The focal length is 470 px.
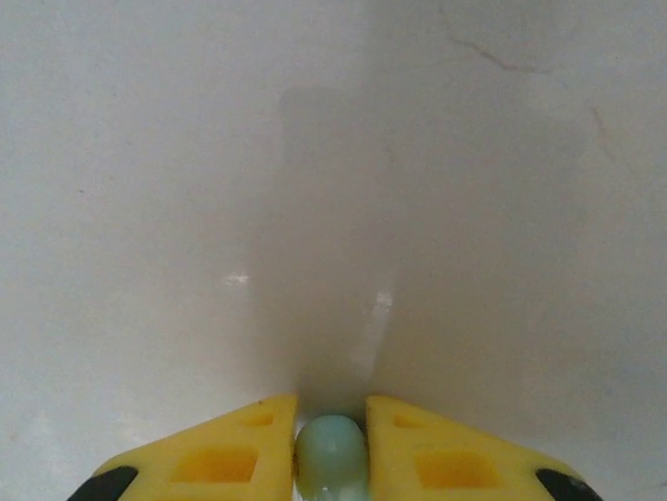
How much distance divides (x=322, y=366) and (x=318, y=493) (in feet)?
0.07

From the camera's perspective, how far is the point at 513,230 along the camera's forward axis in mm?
67

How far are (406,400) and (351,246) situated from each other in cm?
3.5

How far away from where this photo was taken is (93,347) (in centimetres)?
9.6

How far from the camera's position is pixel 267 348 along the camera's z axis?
88 millimetres

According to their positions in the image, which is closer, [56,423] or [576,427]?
[576,427]

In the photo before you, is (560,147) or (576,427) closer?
(560,147)

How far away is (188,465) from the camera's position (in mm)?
68

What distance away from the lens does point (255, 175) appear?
0.07m

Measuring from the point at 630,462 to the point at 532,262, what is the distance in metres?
0.05

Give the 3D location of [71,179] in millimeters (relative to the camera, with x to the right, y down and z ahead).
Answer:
(-43, -12, 76)

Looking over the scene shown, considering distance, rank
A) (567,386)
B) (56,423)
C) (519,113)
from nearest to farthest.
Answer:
1. (519,113)
2. (567,386)
3. (56,423)

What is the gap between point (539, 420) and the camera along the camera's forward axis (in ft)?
0.28

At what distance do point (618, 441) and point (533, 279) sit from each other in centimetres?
4.0

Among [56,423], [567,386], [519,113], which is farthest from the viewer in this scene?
[56,423]

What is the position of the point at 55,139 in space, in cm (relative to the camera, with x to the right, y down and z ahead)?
(-4.4, -1.7, 7.2)

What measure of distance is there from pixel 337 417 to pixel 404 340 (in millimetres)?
21

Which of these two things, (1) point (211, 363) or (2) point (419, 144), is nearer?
(2) point (419, 144)

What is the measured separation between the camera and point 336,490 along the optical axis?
8.1cm

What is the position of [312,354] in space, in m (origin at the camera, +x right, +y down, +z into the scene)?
(-0.004, 0.019, 0.086)

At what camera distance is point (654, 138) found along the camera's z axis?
0.06 metres

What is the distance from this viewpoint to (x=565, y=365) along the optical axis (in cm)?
7.8
